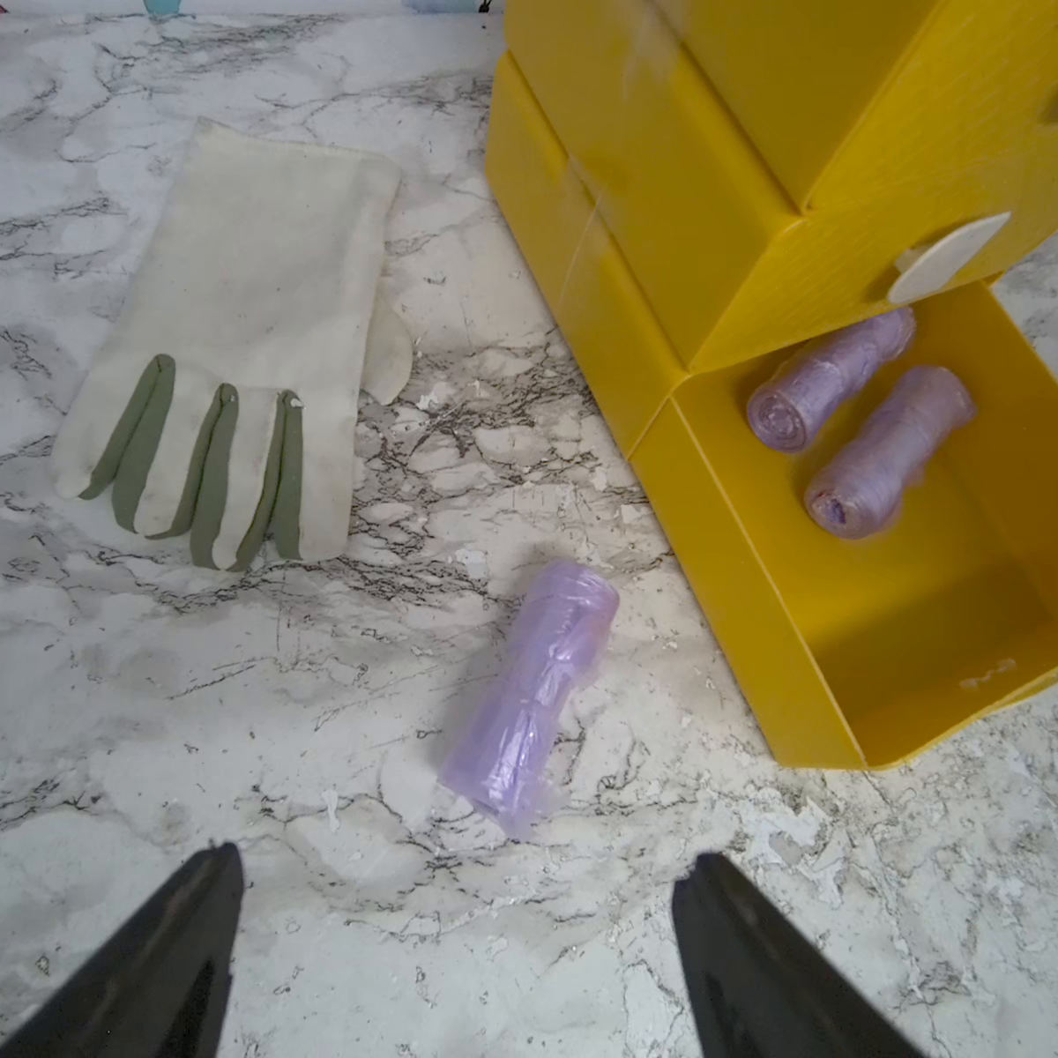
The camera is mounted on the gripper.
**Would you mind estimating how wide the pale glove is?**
154 millimeters

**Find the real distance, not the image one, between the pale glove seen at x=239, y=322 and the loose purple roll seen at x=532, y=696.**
240 millimeters

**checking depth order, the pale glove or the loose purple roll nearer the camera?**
the loose purple roll

